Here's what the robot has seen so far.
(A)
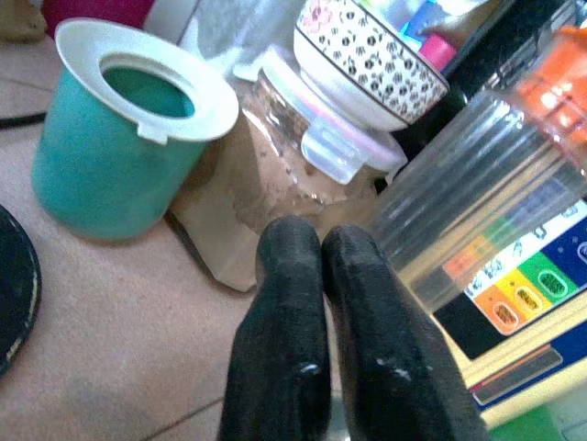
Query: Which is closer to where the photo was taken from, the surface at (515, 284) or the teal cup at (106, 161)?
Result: the teal cup at (106, 161)
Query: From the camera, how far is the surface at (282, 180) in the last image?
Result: 8.4 inches
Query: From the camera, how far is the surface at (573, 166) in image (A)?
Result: 7.6 inches
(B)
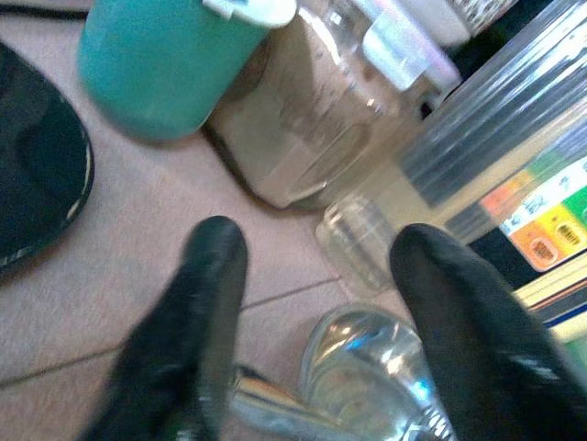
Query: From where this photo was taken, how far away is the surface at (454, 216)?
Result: 11.5 inches
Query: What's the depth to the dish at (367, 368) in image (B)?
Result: 8.2 inches
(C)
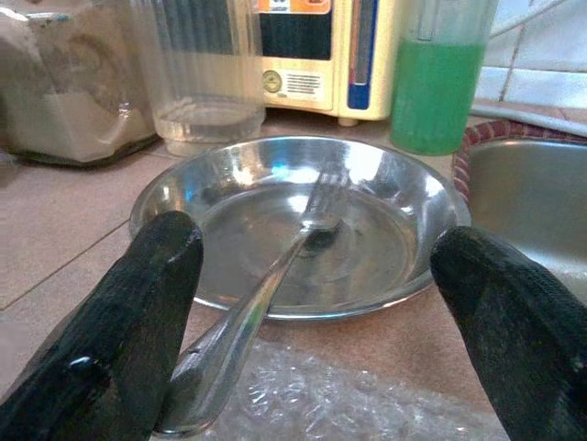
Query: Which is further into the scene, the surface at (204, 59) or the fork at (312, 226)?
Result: the surface at (204, 59)
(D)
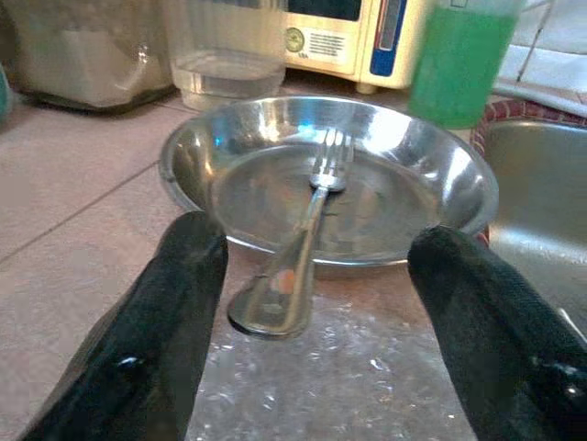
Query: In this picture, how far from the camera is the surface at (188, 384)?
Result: 2.6 inches
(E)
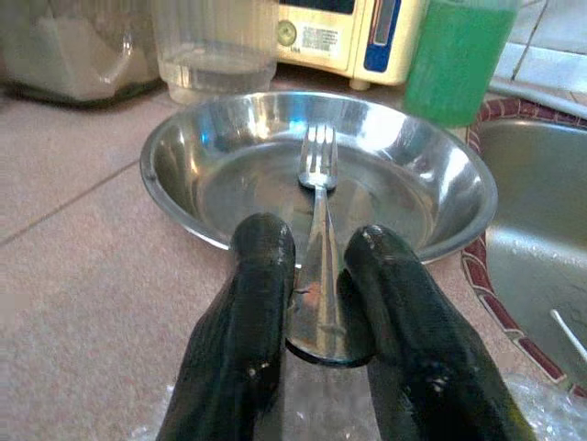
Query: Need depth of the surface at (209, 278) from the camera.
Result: 5.9 inches
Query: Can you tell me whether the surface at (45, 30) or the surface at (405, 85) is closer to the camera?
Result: the surface at (45, 30)
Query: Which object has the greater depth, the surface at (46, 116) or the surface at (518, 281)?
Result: the surface at (518, 281)
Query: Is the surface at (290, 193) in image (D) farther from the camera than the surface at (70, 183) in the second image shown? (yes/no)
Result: yes
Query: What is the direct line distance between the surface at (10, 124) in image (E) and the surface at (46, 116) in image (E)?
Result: 0.8 inches
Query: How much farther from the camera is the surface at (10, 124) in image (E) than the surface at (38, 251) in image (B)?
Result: 4.2 inches
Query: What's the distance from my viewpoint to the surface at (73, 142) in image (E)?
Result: 8.8 inches
